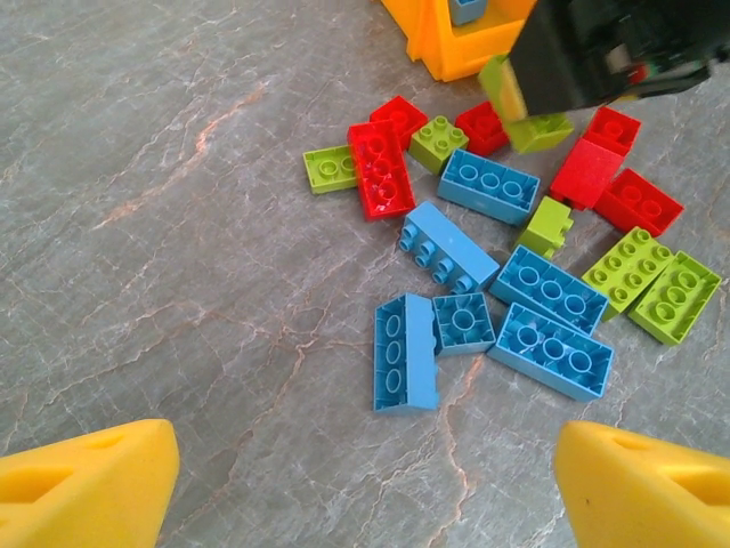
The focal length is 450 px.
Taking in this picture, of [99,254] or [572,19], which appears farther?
[99,254]

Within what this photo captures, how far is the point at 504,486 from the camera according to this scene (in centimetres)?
24.6

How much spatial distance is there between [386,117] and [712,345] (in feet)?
0.88

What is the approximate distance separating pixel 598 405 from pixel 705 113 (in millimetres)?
290

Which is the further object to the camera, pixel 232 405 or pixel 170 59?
pixel 170 59

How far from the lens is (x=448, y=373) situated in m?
0.27

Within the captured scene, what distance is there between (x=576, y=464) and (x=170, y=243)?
28.2 centimetres

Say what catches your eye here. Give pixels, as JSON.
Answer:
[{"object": "blue brick", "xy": [468, 9]}]

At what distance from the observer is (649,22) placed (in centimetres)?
18.8

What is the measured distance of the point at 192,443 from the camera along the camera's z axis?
0.25m

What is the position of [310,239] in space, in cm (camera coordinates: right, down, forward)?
(-3.3, -2.5, 31.0)

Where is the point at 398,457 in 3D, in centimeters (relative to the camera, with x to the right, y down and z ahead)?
(2.2, 10.2, 25.1)

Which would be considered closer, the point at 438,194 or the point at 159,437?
the point at 159,437

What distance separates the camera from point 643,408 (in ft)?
0.88

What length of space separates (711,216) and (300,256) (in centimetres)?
30.8

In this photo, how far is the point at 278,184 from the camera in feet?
1.08

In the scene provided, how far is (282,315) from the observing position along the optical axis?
28.4 cm

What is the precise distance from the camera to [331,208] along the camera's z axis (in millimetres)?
322
